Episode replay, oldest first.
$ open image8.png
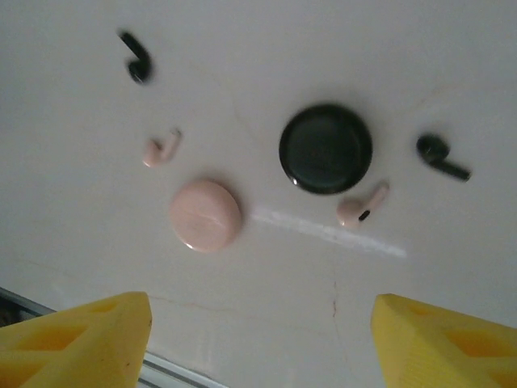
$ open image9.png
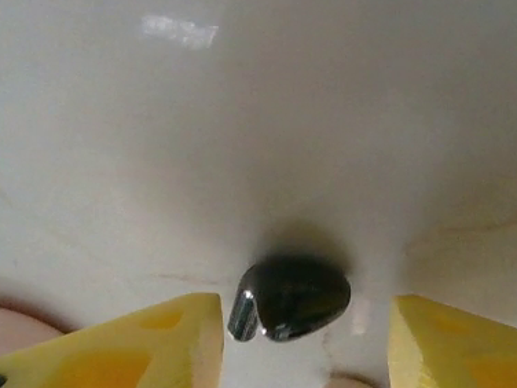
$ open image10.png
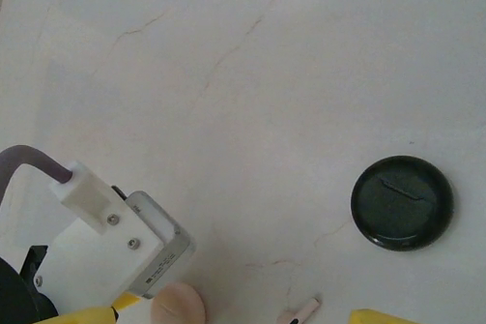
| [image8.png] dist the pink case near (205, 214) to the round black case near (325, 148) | 88 mm |
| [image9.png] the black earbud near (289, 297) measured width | 15 mm |
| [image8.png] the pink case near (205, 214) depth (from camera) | 205 mm |
